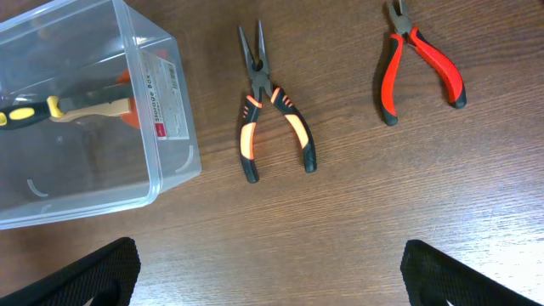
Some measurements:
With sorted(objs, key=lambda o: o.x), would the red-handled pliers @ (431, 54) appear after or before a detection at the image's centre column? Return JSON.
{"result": "after"}
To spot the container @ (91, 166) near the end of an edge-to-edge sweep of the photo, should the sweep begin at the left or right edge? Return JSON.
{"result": "right"}
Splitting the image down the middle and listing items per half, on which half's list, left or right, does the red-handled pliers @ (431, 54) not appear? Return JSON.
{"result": "left"}
